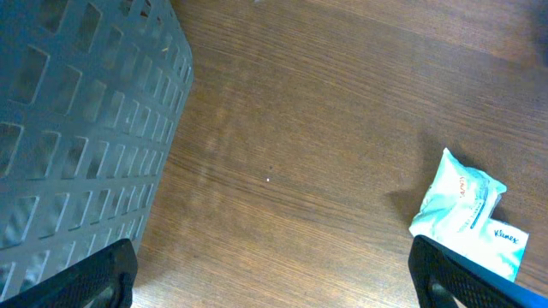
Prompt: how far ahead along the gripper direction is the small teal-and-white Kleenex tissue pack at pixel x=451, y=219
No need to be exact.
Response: 17 centimetres

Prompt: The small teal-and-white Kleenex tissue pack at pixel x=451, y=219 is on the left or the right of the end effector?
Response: right

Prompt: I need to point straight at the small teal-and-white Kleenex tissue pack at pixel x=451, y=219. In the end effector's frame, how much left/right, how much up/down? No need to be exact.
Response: 19 centimetres to the right, 12 centimetres down

